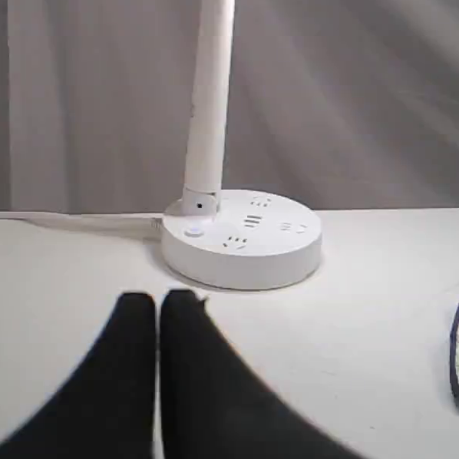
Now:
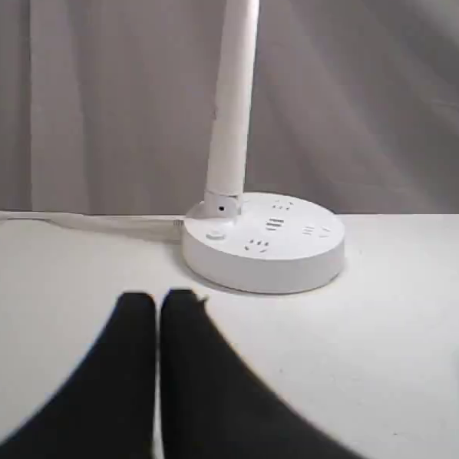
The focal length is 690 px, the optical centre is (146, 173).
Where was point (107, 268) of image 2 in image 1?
[88, 267]
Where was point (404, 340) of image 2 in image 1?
[380, 334]
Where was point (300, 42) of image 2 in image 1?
[278, 39]
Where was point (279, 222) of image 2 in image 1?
[257, 218]
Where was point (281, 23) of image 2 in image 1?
[258, 20]
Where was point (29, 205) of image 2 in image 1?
[8, 205]
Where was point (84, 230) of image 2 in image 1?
[62, 229]
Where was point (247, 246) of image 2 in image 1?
[225, 243]
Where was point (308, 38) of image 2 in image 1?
[286, 36]
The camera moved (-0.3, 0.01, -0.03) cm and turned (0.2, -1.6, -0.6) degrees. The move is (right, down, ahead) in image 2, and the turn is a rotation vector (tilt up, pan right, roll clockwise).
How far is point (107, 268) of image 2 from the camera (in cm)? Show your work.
Match in image 1: (88, 267)
Lens distortion: small
Without the rotation = (88, 267) rotated by (-0.2, 1.6, 0.6) degrees = (106, 269)
Disparity in x = 106 - 107 = -1 px, too small to triangulate
Depth by eye ≈ 61.2 cm
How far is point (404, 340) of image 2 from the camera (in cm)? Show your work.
Match in image 1: (380, 334)
Lens distortion: small
Without the rotation = (380, 334) rotated by (-0.2, 1.6, 0.6) degrees = (400, 341)
Disparity in x = 400 - 404 = -4 px, too small to triangulate
Depth by eye ≈ 50.8 cm
